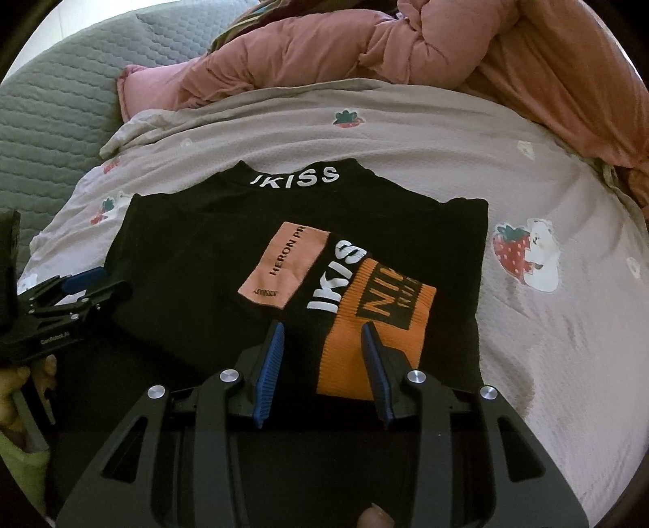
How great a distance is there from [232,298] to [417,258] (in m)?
0.13

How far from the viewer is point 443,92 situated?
31.4 cm

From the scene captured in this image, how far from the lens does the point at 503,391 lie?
4.38 inches

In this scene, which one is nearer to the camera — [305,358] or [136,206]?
[305,358]

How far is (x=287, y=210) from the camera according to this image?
21.5cm

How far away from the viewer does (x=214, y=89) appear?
15.43 inches

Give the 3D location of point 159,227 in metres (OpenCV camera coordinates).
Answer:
(-0.166, -0.041, 0.212)

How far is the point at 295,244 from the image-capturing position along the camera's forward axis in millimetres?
178

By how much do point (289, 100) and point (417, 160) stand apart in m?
0.29

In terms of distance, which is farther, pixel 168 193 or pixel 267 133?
pixel 267 133

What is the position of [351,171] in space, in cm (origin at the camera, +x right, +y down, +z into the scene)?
(2.9, -9.8, 24.0)

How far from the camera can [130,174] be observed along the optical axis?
347 mm

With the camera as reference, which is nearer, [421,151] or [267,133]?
[421,151]

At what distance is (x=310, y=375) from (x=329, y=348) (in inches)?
0.68

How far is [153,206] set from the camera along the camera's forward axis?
23.7 cm

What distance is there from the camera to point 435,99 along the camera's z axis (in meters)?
0.32

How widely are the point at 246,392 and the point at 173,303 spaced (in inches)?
4.57

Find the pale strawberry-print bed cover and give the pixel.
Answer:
(547, 325)
